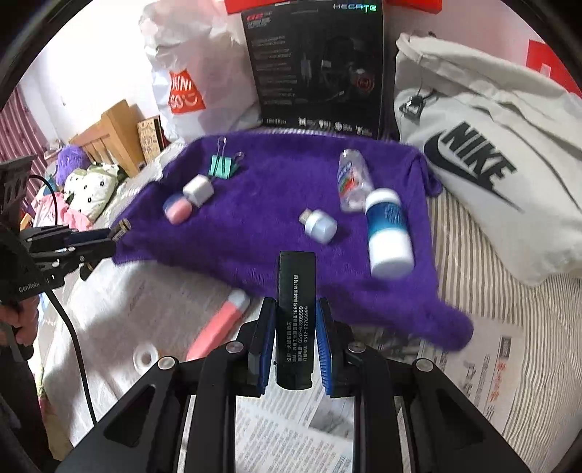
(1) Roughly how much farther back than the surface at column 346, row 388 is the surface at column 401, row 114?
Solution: approx. 0.181 m
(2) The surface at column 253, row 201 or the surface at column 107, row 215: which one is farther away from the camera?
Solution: the surface at column 107, row 215
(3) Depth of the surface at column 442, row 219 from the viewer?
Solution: approx. 0.213 m
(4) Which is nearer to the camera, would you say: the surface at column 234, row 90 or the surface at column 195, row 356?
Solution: the surface at column 195, row 356
